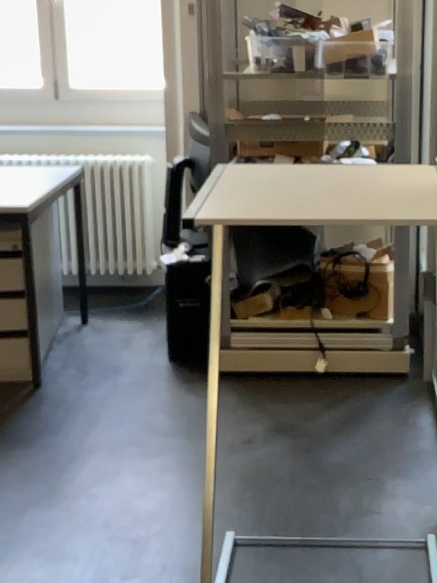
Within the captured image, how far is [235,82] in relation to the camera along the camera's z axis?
4.13 m

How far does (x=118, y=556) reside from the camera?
3007 mm

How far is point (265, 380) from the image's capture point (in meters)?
4.22

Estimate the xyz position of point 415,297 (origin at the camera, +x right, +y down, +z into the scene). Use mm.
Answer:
(784, 26, 4135)

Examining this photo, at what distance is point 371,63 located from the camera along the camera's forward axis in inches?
152

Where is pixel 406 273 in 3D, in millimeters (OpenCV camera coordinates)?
(743, -71, 4123)

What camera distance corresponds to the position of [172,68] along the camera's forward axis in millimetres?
4688

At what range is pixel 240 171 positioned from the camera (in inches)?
98.2

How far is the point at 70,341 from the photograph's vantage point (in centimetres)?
470

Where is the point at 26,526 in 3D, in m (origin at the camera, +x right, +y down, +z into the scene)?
(-0.55, 0.68, 3.17)

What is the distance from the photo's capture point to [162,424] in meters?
3.84

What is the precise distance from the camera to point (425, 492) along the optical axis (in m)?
3.26
